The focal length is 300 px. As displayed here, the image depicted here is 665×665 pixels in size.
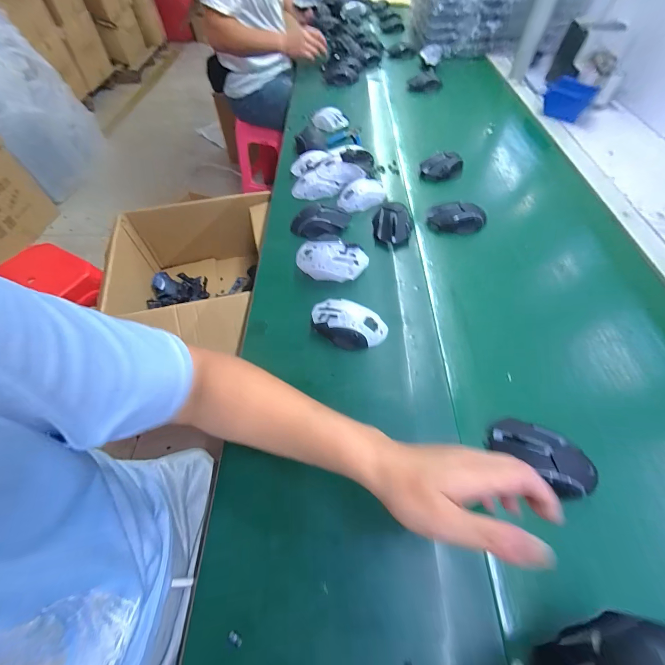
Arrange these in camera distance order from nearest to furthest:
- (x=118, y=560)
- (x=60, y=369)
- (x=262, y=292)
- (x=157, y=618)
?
(x=60, y=369) < (x=118, y=560) < (x=157, y=618) < (x=262, y=292)

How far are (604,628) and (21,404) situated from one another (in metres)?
0.457

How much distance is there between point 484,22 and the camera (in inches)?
39.51

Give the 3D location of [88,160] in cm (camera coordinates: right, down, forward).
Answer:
(-139.4, -98.2, 173.7)

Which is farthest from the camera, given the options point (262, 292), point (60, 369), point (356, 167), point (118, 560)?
point (356, 167)

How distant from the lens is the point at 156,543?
33.8 cm

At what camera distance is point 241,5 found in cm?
103.7

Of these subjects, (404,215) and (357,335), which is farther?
(404,215)

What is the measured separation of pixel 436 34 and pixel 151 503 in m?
1.495

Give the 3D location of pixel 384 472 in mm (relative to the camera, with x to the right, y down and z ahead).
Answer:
(44, 119, 259)

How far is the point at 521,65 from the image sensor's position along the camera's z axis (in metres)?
1.046

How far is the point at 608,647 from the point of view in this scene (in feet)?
0.771

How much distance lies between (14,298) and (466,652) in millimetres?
466

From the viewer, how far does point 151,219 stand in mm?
798

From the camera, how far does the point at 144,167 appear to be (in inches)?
74.86

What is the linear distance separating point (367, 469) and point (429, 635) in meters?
0.175

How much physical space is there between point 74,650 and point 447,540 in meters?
0.313

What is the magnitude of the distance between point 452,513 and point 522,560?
47 mm

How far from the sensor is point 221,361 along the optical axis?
333mm

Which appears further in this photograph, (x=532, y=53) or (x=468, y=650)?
(x=532, y=53)

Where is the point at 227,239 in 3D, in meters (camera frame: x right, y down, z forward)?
(-0.311, -0.274, 0.900)

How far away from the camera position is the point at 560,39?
102.0 centimetres

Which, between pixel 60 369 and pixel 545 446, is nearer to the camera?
pixel 60 369
